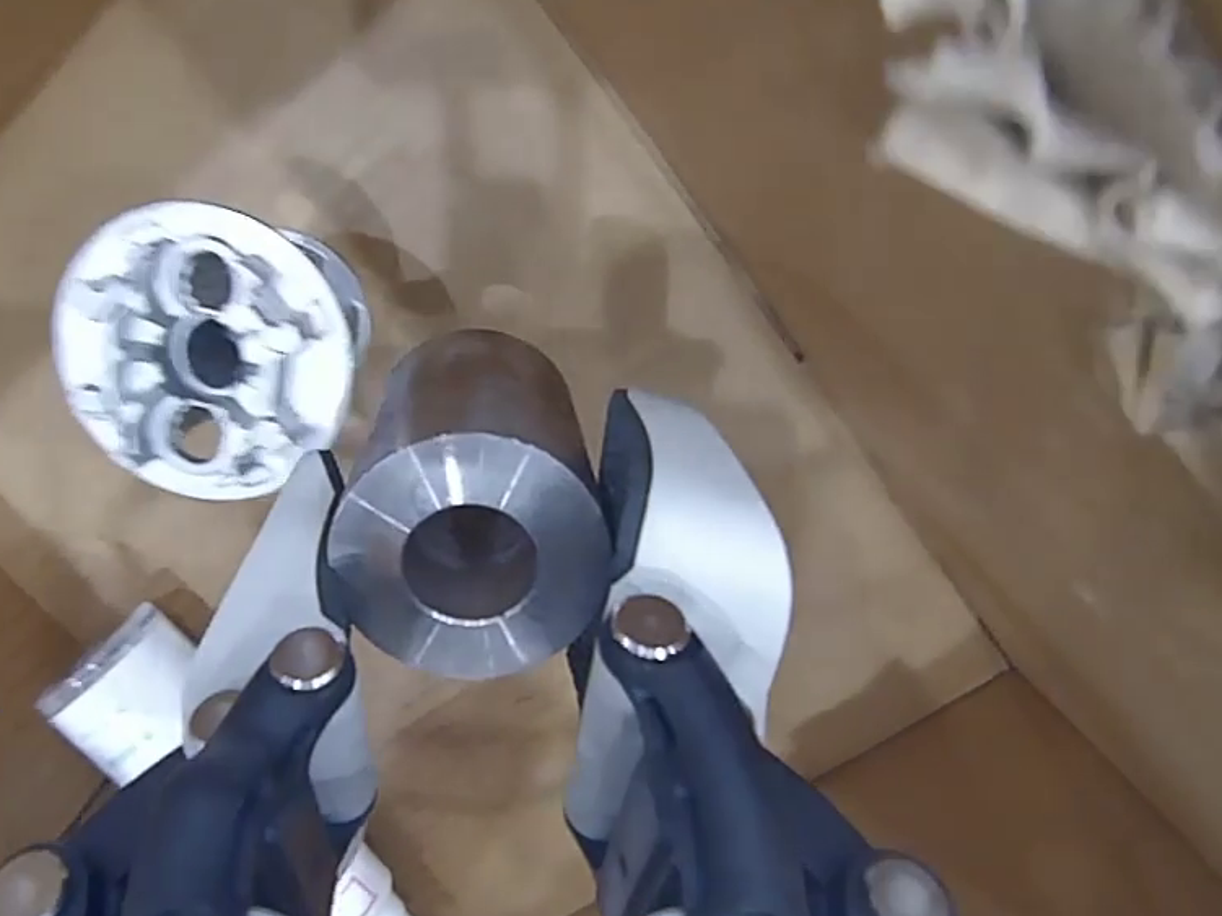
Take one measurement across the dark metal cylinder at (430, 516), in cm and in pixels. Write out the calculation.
True size ≈ 3.6 cm
Edge pixels: (327, 544), (591, 474)
Apparent size = √((591 - 327)² + (544 - 474)²) = 273 px
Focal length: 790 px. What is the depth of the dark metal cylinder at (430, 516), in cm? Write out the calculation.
Distance = focal length × true size / apparent size = 790 × 3.6 / 273 = 10.4 cm
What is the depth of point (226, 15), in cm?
18.9
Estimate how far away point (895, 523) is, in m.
0.217
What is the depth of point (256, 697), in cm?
8.5
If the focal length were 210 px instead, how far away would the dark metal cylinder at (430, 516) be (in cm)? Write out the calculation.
Distance = focal length × true size / apparent size = 210 × 3.6 / 273 = 2.8 cm
